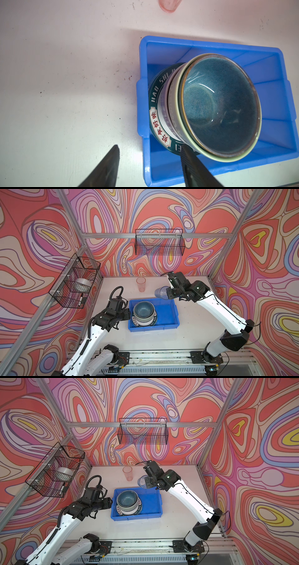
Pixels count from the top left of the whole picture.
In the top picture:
(1) Robot self-check: advance 0.3 metres in gripper direction; still short of the lettered plate located at 153,96?
Solution: No
(2) Follow the gripper's pointing line: does it get within 0.05 metres of the lettered plate located at 153,96?
Solution: Yes
(3) Please tell me if, in the camera image, the end effector must shift up or down to be aimed at the pale green bowl located at 226,159.
Solution: Down
(4) How far sideways must you move the gripper to be aligned with the pale green bowl located at 226,159? Measure in m. No need to be exact.
Solution: Right by 0.10 metres
(5) How far are the fingers' ends from the dark blue bowl located at 218,105? Measure in m. No need to be exact.
Solution: 0.18 metres
(6) Please report the distance between the lens and the pale green bowl located at 226,159. Measure in m. No need to be exact.
Solution: 0.14 metres
